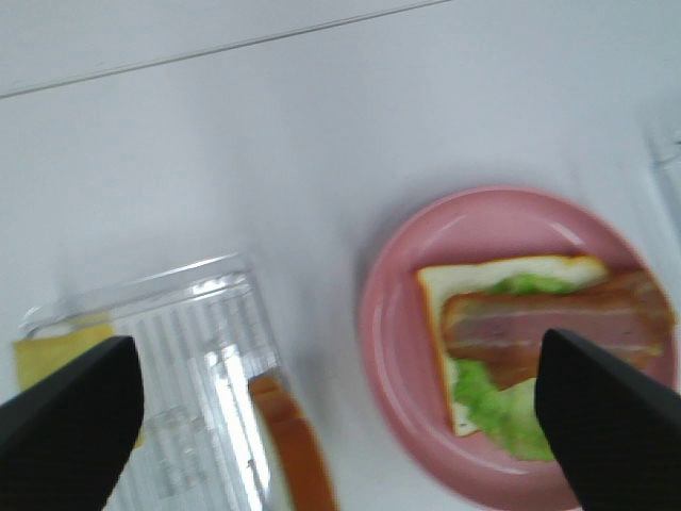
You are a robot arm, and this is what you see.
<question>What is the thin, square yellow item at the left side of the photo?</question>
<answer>It looks like a cheese slice.</answer>
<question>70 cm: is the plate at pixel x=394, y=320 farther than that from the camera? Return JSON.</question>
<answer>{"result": false}</answer>
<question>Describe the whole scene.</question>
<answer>A white work surface holds a round pink plate with a slice of bread topped with green lettuce and strips of bacon. To the left is a clear, ridged container with a yellow square slice and a brown-edged piece of bread. Two dark rounded gripper fingers reach in from the lower left and lower right.</answer>
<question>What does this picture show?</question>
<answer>It shows a pink plate holding bread, lettuce and bacon next to a clear container with more food items on a white surface, with two dark gripper fingers at the edges.</answer>
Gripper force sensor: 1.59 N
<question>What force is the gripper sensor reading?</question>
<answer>The gripper force sensor reads 1.59 N.</answer>
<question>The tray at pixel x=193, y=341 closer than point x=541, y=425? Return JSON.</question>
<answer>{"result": false}</answer>
